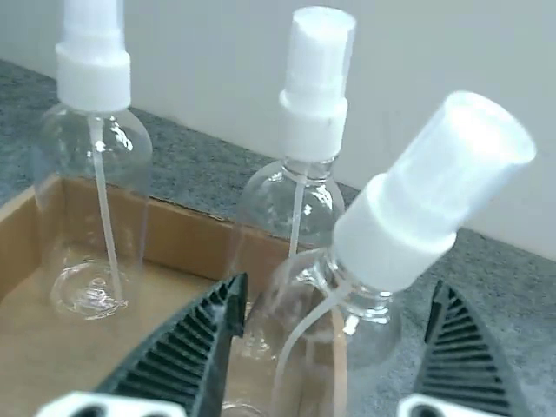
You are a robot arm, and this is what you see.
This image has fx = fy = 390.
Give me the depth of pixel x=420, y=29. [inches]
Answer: ~11.4 inches
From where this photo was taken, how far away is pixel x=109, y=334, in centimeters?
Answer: ~17.6 centimeters
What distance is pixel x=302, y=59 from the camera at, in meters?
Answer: ~0.110 meters
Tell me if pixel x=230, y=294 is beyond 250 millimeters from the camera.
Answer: No
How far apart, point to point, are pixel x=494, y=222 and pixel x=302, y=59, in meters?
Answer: ~0.306 meters
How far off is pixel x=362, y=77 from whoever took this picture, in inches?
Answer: ~12.4 inches
